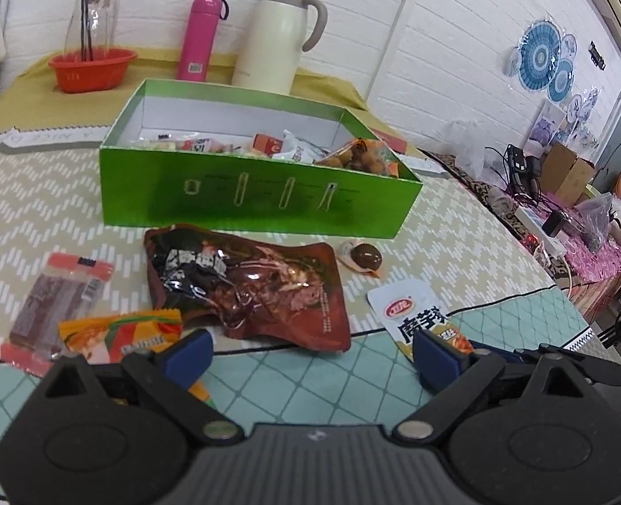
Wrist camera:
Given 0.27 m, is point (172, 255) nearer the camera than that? Yep
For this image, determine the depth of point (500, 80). 0.928 m
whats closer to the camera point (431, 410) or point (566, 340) Point (431, 410)
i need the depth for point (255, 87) 0.620 m
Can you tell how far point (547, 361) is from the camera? 0.077 m
